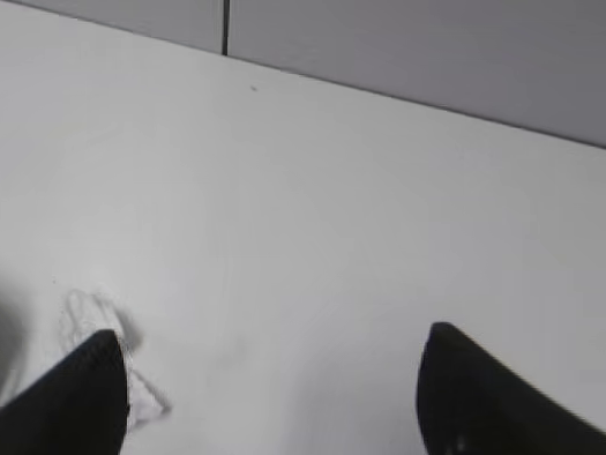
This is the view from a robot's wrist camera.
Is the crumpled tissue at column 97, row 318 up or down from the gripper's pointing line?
down
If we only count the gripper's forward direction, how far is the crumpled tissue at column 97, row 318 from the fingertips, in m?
0.218
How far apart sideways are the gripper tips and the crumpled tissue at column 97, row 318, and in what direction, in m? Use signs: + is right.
-0.112
